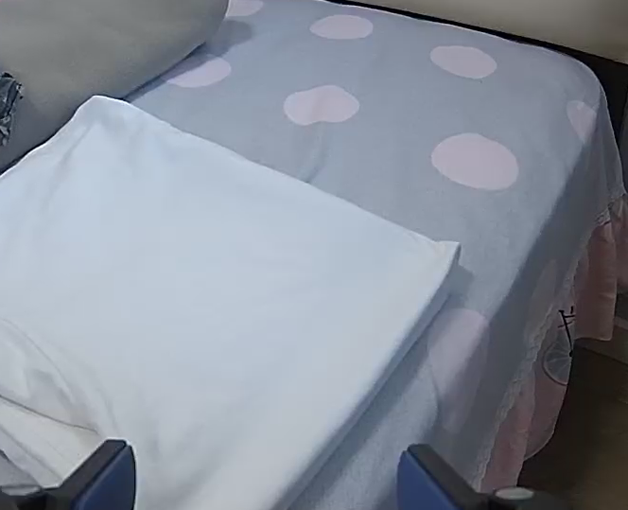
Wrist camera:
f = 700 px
greater camera distance (the spot at column 464, row 256, the spot at column 591, row 100): The spot at column 591, row 100
the spot at column 61, row 212 to the spot at column 73, row 445 straight line: 20 centimeters
depth to the spot at column 73, row 445: 31 centimeters
